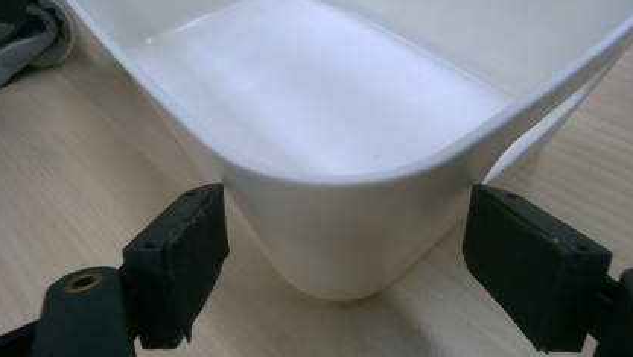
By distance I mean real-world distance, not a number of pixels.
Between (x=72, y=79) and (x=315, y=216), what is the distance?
0.259 meters

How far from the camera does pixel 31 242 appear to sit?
162 millimetres

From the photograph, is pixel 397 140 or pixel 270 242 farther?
pixel 397 140

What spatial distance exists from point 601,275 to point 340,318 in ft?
0.309

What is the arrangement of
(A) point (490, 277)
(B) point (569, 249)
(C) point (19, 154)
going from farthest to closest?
1. (C) point (19, 154)
2. (A) point (490, 277)
3. (B) point (569, 249)

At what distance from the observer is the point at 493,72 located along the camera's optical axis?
20.8 cm

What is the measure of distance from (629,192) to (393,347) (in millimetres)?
146

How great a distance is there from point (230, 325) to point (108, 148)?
0.446ft

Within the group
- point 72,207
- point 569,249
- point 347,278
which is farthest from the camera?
point 72,207

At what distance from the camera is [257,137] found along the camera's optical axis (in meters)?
0.194

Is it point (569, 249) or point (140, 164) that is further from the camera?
point (140, 164)

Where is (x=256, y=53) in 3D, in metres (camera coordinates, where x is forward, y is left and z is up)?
(0.240, 0.044, 0.091)

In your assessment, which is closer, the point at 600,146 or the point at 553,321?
the point at 553,321

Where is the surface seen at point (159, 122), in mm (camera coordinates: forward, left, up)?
(211, 101, 36)

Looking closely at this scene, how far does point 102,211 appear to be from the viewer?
0.562 feet

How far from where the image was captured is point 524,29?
0.613 feet

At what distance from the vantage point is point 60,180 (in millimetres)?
185

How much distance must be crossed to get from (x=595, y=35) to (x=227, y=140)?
0.655 ft

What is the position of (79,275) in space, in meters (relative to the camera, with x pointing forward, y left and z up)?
(0.061, 0.044, -0.018)

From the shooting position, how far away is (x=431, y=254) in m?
0.151

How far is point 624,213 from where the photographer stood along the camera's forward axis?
0.160 metres

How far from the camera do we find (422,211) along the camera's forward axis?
86 mm

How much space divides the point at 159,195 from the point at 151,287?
4.95 inches
